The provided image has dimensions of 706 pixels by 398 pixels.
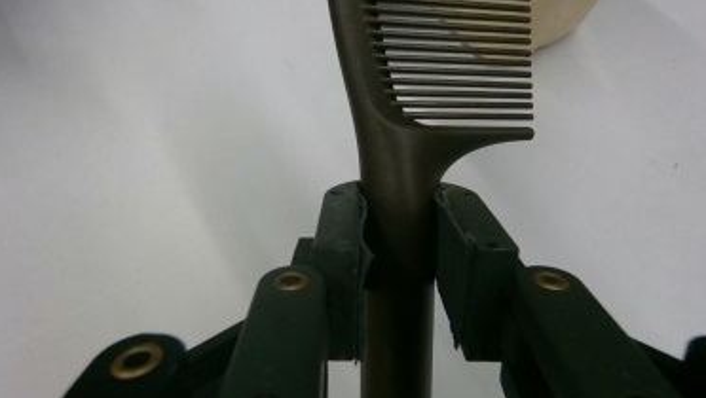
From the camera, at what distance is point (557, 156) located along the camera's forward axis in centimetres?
22.1

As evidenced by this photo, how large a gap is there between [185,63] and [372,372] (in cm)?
21.8

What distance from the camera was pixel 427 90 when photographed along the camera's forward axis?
86 mm

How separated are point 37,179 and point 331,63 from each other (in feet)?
0.55

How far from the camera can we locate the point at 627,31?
0.832 feet

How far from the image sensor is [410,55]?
86mm

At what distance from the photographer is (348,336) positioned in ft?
0.25

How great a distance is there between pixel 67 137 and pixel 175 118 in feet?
0.19

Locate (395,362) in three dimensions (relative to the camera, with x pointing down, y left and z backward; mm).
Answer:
(37, -10, -92)

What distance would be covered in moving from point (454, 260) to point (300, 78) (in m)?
0.19

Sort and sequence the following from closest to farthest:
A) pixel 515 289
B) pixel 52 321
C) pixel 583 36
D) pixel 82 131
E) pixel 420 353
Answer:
pixel 515 289 < pixel 420 353 < pixel 52 321 < pixel 82 131 < pixel 583 36

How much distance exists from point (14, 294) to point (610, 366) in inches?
9.35

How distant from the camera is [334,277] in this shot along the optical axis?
0.241 feet

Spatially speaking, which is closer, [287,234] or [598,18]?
[287,234]

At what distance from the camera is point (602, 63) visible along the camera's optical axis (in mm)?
244

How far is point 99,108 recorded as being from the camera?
0.761ft

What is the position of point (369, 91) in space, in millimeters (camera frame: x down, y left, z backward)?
(-23, -3, -87)

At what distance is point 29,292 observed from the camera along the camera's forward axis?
19.4 cm

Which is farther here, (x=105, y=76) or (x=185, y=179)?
(x=105, y=76)

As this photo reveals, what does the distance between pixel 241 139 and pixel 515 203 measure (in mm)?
149

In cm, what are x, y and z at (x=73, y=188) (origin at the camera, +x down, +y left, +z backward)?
(-0.5, 14.3, -21.4)

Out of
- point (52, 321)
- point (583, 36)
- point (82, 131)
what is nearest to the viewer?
point (52, 321)

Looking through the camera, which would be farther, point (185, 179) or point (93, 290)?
point (185, 179)
